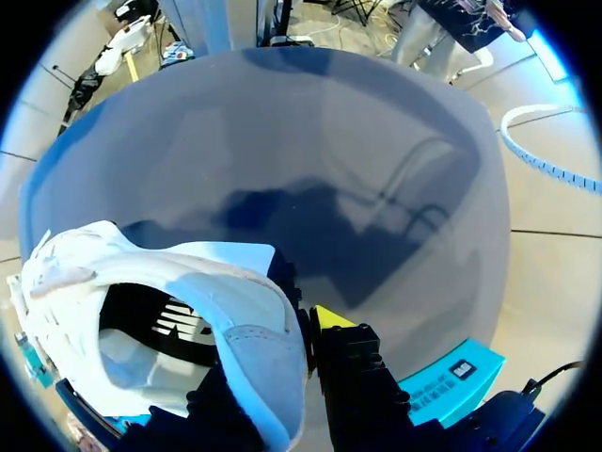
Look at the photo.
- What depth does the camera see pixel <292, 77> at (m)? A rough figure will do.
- Pixel <292, 77> appears at a camera distance of 0.23 metres.
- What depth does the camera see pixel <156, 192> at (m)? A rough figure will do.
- Pixel <156, 192> appears at a camera distance of 0.21 metres.
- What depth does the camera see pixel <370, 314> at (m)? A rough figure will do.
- Pixel <370, 314> appears at a camera distance of 0.26 metres.
